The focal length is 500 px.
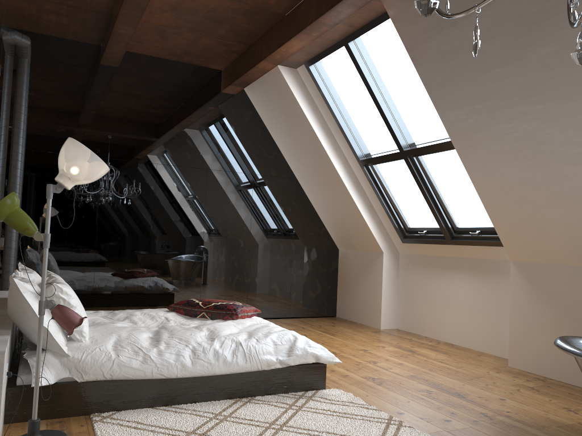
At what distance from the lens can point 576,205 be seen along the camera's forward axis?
12.8 feet

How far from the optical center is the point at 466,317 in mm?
5632

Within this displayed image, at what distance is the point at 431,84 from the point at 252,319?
2528 mm

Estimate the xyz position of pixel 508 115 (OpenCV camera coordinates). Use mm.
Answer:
(1685, -795, 3906)

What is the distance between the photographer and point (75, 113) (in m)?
5.98

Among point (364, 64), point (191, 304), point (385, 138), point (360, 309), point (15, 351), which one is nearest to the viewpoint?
point (15, 351)

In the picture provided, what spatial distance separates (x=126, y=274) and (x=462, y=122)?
167 inches

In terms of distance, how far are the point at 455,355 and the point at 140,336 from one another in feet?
10.8

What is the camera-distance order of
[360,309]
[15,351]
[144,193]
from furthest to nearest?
[360,309] → [144,193] → [15,351]

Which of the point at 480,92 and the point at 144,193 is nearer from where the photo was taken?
the point at 480,92

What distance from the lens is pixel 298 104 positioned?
20.1ft

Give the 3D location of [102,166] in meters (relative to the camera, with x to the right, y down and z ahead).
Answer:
(-0.98, -0.27, 2.63)

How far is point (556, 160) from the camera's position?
3.81 meters

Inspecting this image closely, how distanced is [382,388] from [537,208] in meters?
1.97

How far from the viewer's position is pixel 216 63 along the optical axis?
6.55 m

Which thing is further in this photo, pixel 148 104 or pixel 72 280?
pixel 148 104

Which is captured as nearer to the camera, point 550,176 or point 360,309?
point 550,176

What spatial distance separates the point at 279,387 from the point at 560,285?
103 inches

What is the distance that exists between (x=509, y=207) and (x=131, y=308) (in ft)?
14.6

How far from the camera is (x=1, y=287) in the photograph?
541 cm

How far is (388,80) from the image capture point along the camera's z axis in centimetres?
509

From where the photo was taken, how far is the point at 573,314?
425cm

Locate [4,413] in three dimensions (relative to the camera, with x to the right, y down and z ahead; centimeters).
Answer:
(-160, 109, 281)
